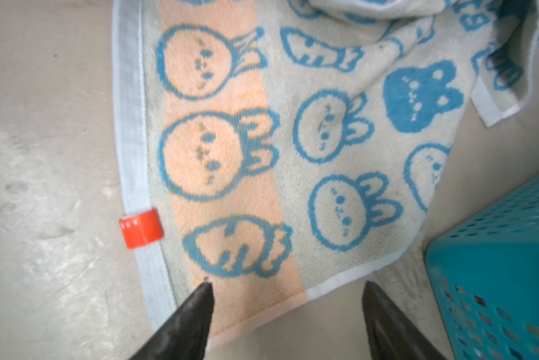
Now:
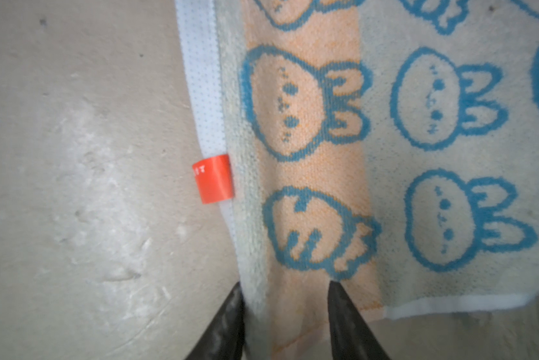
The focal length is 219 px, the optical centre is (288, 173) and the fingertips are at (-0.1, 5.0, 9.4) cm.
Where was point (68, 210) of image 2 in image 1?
out of view
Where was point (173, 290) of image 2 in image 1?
[105, 239]
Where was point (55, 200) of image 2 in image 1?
out of view
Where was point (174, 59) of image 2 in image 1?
[85, 57]
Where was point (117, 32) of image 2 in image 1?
[31, 38]
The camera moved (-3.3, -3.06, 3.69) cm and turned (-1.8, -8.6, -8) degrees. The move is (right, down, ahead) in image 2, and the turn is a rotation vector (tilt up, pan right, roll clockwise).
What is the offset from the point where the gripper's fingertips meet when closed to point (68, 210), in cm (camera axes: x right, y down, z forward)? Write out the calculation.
Same point in image 1: out of view, so can't triangulate
Depth by eye ≈ 8.8 cm
Right of the camera = (x − centre x) × depth ÷ focal length = (68 − 288) × 8.8 ÷ 219 = -8.8 cm
Down from the camera = (y − centre y) × depth ÷ focal length = (210 − 173) × 8.8 ÷ 219 = 1.5 cm
Offset = (right, down, depth) − fingertips = (-8.8, 1.5, 8.8) − (-0.1, 5.0, 9.4) = (-8.7, -3.5, -0.6) cm
Is that point where the fingertips would close? no
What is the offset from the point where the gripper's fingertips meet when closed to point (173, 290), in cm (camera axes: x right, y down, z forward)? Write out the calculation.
Same point in image 1: (105, 239)
Lens distortion: small
Without the rotation = (105, 239) rotated by (1.8, 8.6, 8) degrees = (150, 204)
Disparity in y = 204 − 290 = -86 px
Pixels from centre = 204 − 173 = 31 px
Depth = (focal length × move down − pixels from centre × move ahead) ÷ disparity = (219 × (-3.06) − 31 × 3.69) ÷ (-86) = (-670.14 − 114.39) ÷ (-86) = -784.53 ÷ (-86) = 9.1 cm
Right of the camera ≈ -4.8 cm
Down from the camera ≈ 4.6 cm
Offset = (right, down, depth) − fingertips = (-4.8, 4.6, 9.1) − (-0.1, 5.0, 9.4) = (-4.7, -0.4, -0.3) cm
Is that point where the fingertips would close? maybe
